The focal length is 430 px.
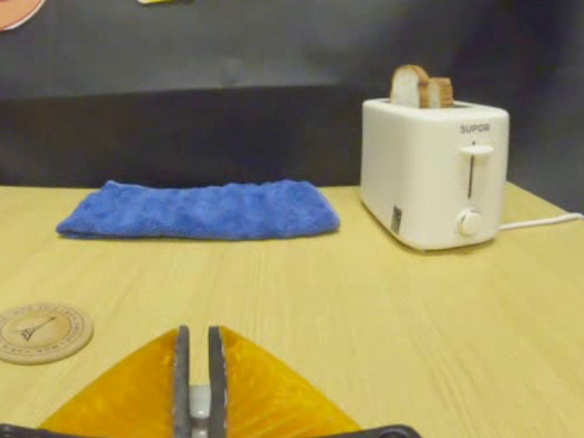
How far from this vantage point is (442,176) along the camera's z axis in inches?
16.04

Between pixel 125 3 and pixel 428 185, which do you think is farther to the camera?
pixel 125 3

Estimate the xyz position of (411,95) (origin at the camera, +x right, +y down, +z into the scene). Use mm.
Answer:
(157, -168, 490)

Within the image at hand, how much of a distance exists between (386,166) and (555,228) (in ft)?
0.838

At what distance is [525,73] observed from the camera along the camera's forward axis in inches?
21.74

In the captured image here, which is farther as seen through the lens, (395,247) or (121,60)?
(121,60)

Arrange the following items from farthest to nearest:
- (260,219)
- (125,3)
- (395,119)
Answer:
(125,3) > (260,219) > (395,119)

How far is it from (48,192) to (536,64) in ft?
2.862

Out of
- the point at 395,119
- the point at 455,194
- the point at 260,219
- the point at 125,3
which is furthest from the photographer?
the point at 125,3

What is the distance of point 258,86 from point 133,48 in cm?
22.8

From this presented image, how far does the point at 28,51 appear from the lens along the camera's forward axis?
0.599 m

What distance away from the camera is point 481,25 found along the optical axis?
0.526 m

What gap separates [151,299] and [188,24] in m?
0.493

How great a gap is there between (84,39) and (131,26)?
3.78 inches

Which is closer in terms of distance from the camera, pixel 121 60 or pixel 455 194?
pixel 455 194

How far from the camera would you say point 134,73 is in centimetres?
60.7

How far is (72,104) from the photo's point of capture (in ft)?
2.056

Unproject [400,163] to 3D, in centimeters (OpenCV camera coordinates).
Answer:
(12.3, -6.5, 45.0)

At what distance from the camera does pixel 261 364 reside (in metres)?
0.128

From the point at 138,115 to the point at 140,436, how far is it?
643mm

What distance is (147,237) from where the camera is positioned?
1.609 feet

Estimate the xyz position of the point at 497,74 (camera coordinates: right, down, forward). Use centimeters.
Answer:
(33.9, -23.4, 56.4)

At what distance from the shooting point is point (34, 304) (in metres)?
0.316
